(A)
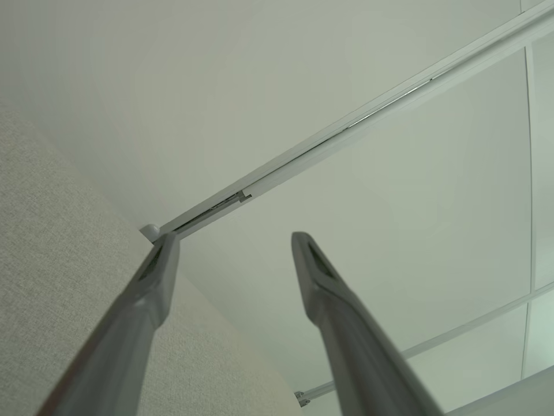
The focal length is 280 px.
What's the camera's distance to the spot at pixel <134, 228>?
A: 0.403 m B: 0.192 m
A

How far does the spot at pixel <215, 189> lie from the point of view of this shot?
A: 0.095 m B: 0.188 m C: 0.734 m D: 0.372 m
C

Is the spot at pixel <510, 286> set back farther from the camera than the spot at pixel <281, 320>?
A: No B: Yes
B

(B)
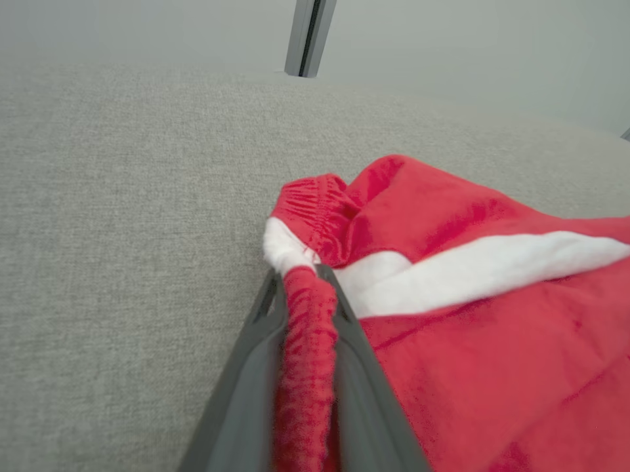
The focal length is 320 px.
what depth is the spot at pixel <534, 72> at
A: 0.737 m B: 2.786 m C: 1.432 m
A

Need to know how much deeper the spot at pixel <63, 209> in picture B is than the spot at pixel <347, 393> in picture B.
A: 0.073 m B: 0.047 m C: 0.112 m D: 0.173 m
A

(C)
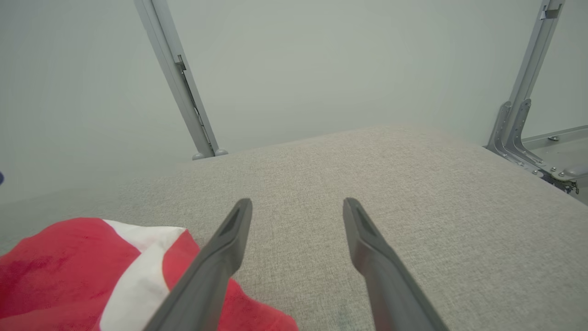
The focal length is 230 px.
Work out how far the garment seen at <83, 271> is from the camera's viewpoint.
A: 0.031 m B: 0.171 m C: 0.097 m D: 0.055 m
B

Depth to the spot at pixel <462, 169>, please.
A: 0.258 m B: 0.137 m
A

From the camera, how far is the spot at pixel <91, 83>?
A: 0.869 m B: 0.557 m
B

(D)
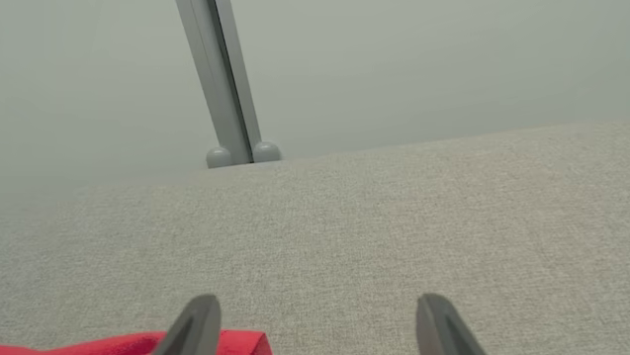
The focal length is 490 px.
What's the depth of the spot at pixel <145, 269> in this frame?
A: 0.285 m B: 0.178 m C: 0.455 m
A

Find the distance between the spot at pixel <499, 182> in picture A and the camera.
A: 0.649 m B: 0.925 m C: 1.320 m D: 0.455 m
B

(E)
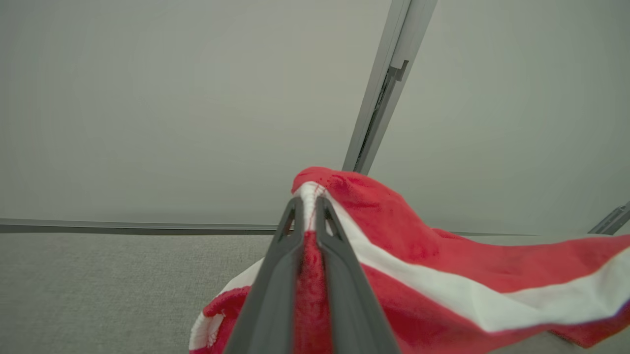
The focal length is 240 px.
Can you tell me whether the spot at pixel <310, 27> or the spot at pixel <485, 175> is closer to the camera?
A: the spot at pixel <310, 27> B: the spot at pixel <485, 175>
A

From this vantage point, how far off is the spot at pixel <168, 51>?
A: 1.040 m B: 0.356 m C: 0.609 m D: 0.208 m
B

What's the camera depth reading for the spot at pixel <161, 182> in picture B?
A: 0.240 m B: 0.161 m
B

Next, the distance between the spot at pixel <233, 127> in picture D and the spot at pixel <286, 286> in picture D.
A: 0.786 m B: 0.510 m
B

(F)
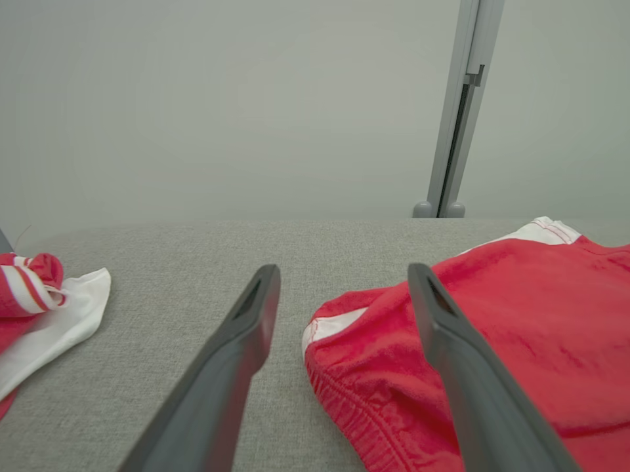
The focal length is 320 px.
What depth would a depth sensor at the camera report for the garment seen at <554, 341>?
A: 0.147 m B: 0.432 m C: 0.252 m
A

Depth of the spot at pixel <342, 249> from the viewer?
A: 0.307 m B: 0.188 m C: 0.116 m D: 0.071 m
A

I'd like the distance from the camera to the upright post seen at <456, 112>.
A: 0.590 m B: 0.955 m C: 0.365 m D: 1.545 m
A

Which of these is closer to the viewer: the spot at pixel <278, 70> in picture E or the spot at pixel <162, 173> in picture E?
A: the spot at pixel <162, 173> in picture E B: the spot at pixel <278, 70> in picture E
B

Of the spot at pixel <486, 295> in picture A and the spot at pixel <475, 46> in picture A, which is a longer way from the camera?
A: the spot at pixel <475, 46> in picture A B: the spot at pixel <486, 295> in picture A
B

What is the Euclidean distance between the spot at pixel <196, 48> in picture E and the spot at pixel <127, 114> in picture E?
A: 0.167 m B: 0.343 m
A

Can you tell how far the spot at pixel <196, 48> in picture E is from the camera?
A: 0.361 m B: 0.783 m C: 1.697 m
A

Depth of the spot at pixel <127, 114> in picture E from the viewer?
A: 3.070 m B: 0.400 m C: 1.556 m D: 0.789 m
B

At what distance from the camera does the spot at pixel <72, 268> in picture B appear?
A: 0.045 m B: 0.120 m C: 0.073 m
B

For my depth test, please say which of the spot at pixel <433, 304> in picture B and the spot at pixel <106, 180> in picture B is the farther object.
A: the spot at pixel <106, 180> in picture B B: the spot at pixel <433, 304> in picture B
A

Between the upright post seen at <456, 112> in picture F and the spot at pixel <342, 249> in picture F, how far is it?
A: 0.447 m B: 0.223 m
A

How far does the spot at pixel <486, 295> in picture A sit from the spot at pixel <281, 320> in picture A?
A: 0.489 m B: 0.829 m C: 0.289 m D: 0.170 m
B

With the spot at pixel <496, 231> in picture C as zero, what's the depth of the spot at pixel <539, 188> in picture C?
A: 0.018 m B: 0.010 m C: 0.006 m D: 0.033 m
D

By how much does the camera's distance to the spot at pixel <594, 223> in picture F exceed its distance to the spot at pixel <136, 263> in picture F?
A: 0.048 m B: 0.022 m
A

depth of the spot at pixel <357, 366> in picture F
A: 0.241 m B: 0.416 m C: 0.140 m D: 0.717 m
C

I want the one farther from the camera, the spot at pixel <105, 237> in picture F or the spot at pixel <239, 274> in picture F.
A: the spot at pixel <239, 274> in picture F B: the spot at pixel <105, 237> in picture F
B

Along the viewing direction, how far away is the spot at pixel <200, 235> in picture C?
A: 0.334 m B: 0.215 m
B

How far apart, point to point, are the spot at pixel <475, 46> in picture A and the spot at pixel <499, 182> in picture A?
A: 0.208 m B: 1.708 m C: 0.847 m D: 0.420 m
D

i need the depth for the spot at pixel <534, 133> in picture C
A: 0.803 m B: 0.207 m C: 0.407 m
A

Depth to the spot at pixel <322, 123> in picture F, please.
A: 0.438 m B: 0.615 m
B

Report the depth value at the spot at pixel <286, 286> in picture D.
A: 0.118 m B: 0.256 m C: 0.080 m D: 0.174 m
B

